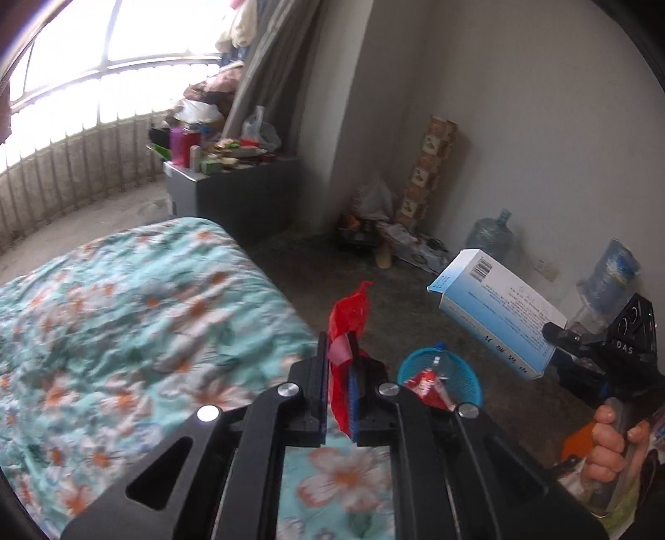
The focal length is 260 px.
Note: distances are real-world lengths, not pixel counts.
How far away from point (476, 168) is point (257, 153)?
3.944ft

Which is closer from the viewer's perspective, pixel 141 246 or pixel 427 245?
pixel 141 246

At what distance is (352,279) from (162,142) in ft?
4.555

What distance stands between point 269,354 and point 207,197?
830 mm

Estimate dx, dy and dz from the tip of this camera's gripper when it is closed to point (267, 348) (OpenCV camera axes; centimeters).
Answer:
(-6.8, 3.6, 12.6)

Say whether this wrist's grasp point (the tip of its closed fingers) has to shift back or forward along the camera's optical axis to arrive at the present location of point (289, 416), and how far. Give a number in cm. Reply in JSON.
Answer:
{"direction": "back", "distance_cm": 6.1}

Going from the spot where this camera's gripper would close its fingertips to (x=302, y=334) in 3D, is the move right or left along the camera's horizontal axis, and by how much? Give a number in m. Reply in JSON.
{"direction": "left", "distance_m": 0.035}

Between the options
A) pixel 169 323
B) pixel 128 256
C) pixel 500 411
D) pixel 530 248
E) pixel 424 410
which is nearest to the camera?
pixel 424 410

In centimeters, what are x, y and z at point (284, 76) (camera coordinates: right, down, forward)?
(-24.8, -104.6, 99.8)

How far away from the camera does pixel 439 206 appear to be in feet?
4.843

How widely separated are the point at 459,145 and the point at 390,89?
0.516 metres

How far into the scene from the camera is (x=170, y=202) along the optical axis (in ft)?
3.318

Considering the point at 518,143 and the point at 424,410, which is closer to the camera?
the point at 424,410

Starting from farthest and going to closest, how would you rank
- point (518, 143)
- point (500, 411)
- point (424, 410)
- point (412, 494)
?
point (518, 143), point (500, 411), point (424, 410), point (412, 494)

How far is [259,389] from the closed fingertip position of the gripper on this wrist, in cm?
13.5

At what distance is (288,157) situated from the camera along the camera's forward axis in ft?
3.814

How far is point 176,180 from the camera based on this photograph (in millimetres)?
889

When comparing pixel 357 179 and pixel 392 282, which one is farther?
pixel 357 179

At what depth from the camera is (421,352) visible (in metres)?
0.658

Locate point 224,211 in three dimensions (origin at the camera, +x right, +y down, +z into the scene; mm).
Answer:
(-443, -283, 964)

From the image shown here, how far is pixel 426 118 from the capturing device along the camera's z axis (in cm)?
127.7

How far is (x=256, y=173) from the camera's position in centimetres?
99.7

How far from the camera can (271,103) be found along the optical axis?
106.6cm

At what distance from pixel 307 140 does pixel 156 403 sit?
4.429 feet

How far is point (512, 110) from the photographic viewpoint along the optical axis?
0.934m

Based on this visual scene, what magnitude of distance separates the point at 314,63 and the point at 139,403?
1.485m

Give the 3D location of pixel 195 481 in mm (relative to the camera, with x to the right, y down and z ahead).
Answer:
(-32, 47, 40)
